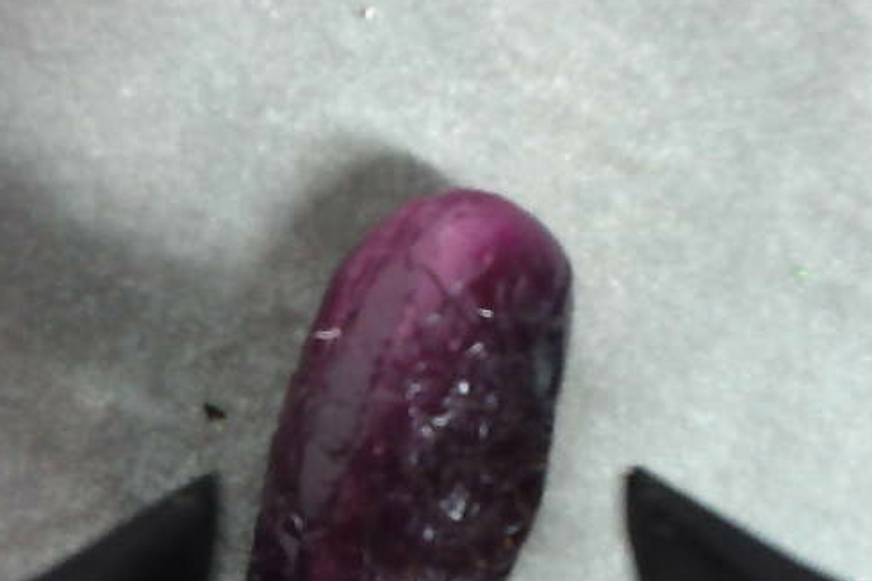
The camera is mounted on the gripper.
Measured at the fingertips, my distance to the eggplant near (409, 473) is 2.3 centimetres.
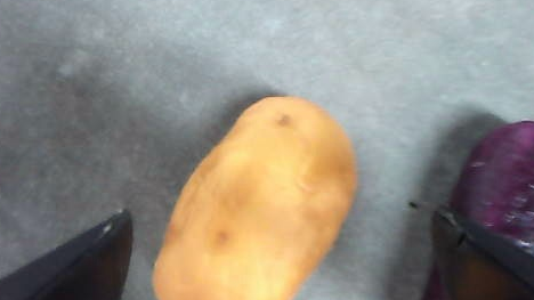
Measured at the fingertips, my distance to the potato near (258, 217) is 4.4 centimetres.
